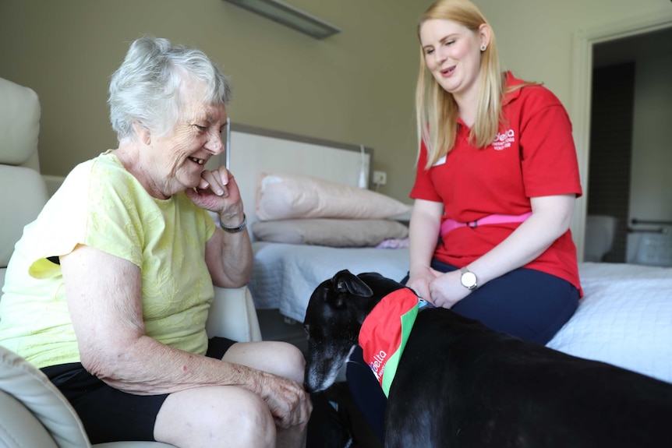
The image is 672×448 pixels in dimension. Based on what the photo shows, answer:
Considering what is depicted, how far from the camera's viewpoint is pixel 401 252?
2.19 meters

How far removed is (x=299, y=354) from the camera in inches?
46.3

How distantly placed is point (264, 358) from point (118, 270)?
455 mm

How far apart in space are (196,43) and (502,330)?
2120 millimetres

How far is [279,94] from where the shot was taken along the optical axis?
2.81m

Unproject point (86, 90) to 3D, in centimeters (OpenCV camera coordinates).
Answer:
(-113, -60, 198)

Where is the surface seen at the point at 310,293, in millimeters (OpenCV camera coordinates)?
(-105, 288, 1813)

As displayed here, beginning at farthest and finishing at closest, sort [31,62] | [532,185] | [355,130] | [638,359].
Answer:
[355,130], [31,62], [532,185], [638,359]

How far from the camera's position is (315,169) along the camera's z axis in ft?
9.55

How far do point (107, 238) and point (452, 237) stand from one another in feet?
3.26

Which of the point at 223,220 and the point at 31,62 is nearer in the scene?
the point at 223,220

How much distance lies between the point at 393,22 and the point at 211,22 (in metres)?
1.80

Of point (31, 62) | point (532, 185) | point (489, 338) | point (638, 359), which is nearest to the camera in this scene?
point (489, 338)

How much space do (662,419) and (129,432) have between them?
85 cm

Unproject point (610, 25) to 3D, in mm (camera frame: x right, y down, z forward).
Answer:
(2111, -1531, 3359)

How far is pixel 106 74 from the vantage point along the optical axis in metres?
2.04

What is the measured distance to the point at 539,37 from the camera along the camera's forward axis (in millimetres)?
3676

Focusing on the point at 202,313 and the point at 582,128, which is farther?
the point at 582,128

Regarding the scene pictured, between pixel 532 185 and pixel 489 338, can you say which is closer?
pixel 489 338

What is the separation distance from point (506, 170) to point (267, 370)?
85cm

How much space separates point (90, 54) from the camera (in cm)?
198

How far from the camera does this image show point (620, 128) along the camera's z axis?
539 cm

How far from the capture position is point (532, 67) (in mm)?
3736
